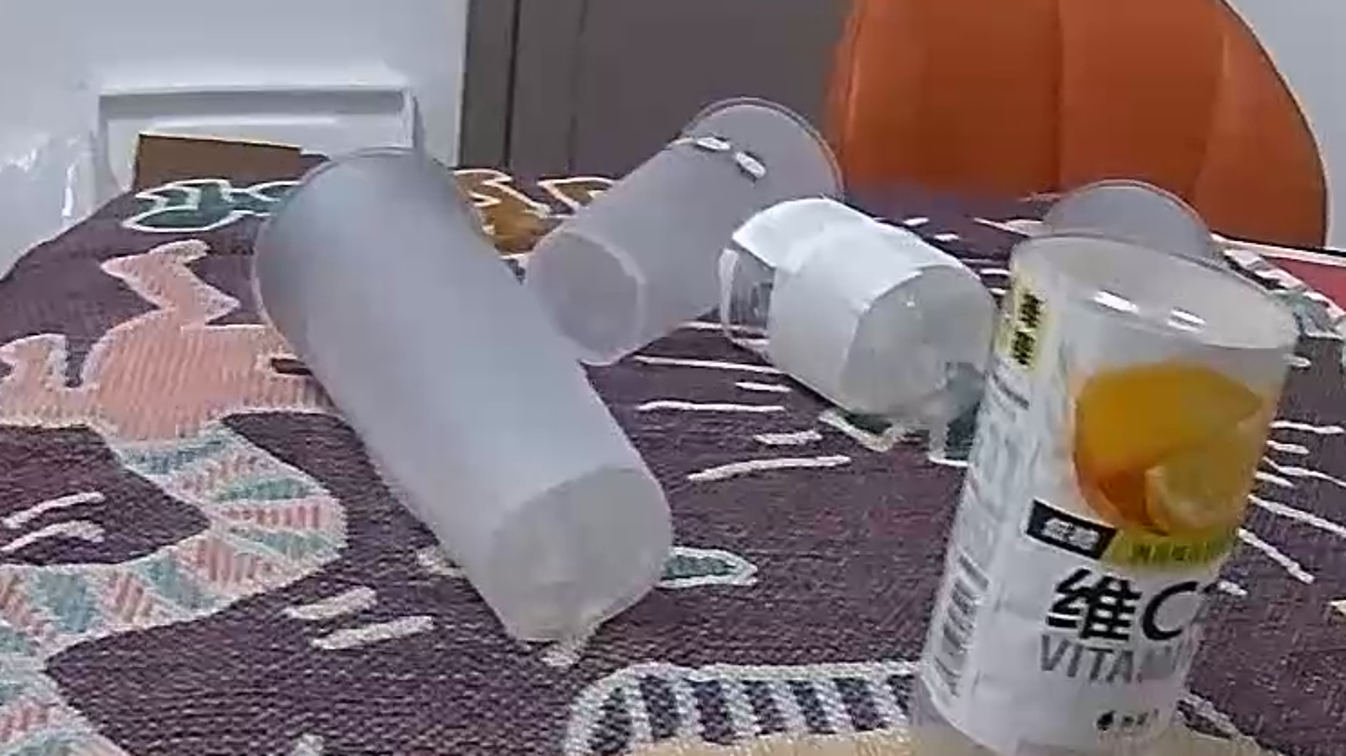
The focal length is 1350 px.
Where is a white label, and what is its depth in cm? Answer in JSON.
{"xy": [1115, 452], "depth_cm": 24.9}
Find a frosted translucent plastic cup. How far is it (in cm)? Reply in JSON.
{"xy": [441, 361], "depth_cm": 37.1}
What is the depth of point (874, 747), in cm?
32.7
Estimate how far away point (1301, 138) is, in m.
1.038
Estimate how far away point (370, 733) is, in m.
0.308
